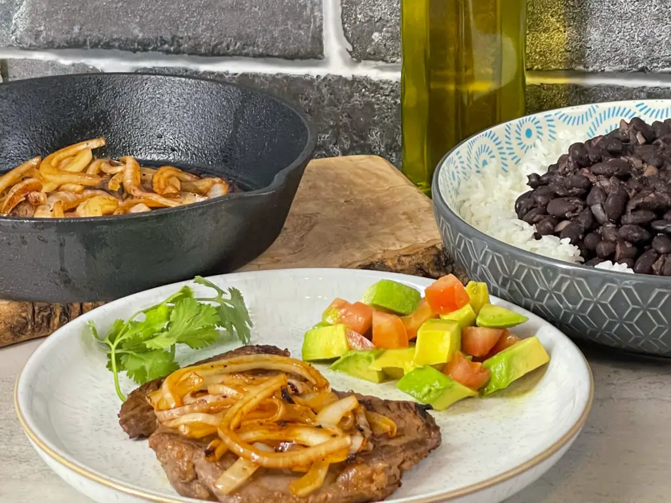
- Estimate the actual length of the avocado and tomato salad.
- roughly 11.6 centimetres
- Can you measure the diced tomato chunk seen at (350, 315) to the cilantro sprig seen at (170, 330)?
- roughly 8.9 centimetres
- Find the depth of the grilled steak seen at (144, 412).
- roughly 67.1 centimetres
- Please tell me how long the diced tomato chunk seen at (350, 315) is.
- roughly 2.3 centimetres
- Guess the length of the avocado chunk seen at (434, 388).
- roughly 3.6 centimetres
